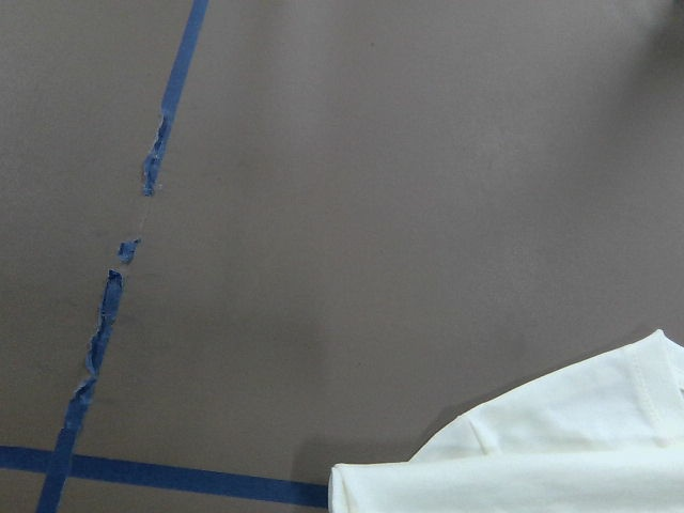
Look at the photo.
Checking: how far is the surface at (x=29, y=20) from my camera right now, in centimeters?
approximately 31.4 centimeters
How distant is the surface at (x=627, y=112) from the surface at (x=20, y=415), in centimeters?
approximately 40.9 centimeters
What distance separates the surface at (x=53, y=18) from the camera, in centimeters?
approximately 31.7 centimeters
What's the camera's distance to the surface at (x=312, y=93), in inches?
approximately 12.6 inches
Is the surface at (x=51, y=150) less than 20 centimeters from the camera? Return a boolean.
false
